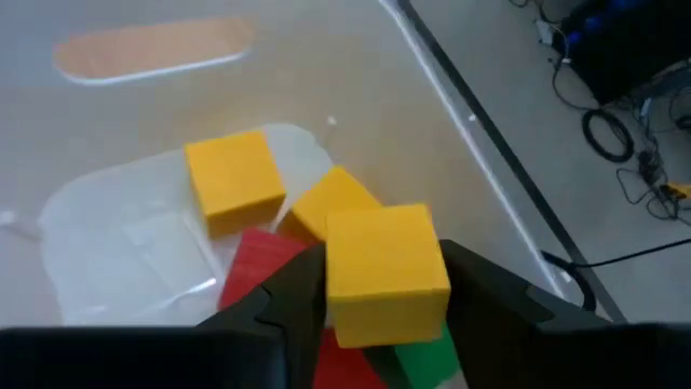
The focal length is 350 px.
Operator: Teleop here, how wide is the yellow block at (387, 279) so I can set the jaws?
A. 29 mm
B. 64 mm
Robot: A
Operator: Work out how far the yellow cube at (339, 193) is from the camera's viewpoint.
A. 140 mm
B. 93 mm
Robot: A
